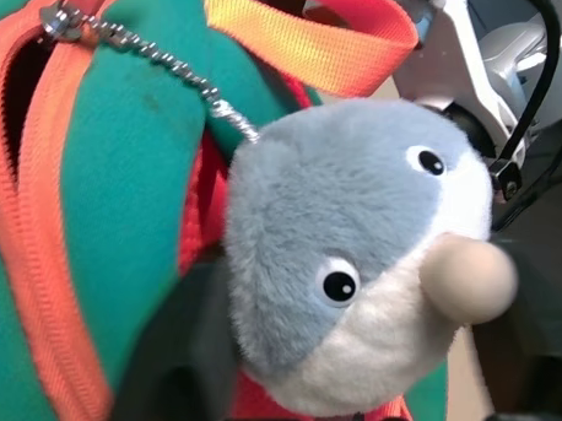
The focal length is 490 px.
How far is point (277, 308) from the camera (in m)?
0.084
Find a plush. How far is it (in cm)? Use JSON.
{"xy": [362, 260], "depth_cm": 8.3}
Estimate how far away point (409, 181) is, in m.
0.090
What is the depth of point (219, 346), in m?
0.086
